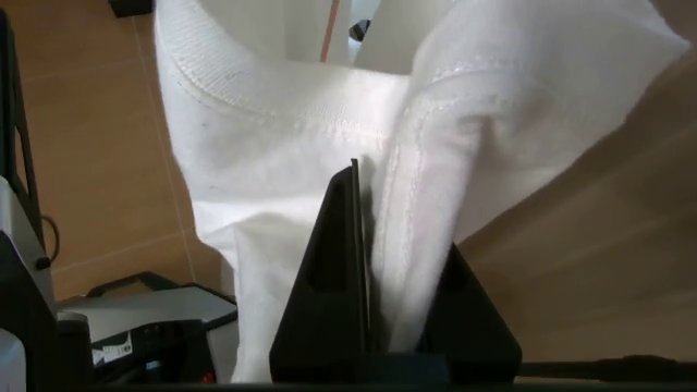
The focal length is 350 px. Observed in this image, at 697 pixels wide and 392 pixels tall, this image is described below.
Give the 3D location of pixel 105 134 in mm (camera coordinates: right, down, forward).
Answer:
(-858, -219, 1241)

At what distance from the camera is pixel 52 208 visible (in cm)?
111.3

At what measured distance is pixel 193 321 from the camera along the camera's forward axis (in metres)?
0.818

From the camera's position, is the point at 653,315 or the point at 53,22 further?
the point at 53,22

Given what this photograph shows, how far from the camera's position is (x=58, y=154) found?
119.2cm

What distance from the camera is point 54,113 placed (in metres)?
1.255

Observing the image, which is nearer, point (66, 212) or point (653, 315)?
point (653, 315)

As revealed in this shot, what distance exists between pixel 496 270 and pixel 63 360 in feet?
3.311

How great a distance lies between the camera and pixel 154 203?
1158 millimetres

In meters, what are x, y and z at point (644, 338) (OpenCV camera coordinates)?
(0.545, 0.259, 0.626)

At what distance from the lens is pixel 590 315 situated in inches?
28.71

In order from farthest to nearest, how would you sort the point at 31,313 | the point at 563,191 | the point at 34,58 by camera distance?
1. the point at 34,58
2. the point at 563,191
3. the point at 31,313

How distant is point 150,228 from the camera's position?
1125mm

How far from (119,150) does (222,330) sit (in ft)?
2.628

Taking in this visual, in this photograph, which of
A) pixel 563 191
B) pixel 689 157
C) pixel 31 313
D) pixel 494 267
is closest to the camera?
pixel 31 313

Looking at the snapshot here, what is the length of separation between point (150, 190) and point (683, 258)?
4.438 ft

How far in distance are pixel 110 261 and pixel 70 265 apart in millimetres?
115

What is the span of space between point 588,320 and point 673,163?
38.0cm

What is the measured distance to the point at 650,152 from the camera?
1.793 feet

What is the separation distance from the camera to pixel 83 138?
1226 millimetres

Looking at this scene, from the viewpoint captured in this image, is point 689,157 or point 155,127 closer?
point 689,157

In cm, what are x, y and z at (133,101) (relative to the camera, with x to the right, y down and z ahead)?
(-79.6, -35.3, 130.7)

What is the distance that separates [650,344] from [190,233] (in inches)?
46.19
